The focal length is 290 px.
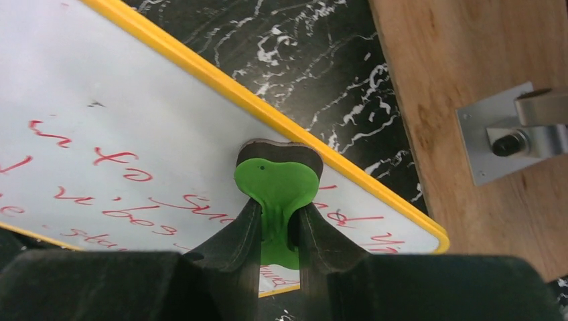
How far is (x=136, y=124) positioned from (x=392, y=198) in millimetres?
132

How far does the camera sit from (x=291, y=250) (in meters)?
0.14

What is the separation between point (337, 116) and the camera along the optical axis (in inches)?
13.36

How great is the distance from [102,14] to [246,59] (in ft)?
0.78

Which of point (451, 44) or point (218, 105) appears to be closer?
point (218, 105)

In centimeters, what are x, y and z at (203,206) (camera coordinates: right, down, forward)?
(-5.1, 2.7, 18.3)

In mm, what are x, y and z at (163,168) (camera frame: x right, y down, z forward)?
(-65, 3, 156)

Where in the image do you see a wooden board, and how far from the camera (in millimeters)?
(469, 67), 334 millimeters

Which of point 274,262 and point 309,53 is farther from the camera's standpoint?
point 309,53

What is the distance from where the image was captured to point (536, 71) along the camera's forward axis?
34.3cm

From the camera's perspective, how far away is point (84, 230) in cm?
23.4

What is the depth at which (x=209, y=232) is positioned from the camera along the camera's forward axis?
0.689ft

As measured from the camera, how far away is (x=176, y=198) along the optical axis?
0.586 feet

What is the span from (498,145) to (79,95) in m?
0.37

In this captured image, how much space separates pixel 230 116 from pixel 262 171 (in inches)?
1.05

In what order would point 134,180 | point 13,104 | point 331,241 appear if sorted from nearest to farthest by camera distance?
point 331,241, point 13,104, point 134,180

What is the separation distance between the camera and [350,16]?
0.33 meters

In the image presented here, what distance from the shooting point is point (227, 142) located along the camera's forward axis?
5.27 inches

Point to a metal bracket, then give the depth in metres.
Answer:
(516, 134), 0.305 metres

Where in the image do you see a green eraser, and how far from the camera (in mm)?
(276, 176), 120 mm
